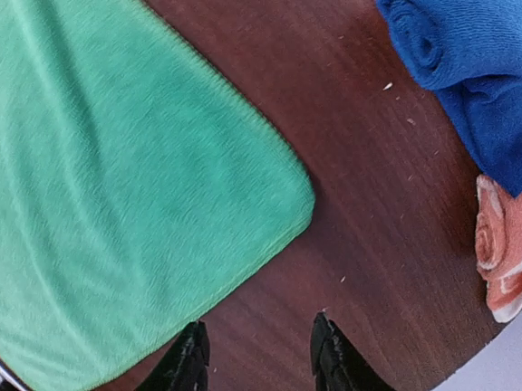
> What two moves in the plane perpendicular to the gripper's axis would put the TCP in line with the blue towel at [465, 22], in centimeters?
It's 8.0 cm right and 10.4 cm up.
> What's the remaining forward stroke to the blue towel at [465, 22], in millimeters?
About 43 mm along the axis.
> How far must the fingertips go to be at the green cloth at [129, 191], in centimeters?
Around 10.3 cm to the green cloth at [129, 191].
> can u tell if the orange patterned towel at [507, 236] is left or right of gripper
From what I can see, right.
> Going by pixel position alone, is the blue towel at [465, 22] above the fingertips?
Yes.
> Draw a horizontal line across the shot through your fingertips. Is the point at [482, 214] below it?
No.
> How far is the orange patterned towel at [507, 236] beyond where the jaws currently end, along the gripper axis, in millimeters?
Around 44 mm to go.
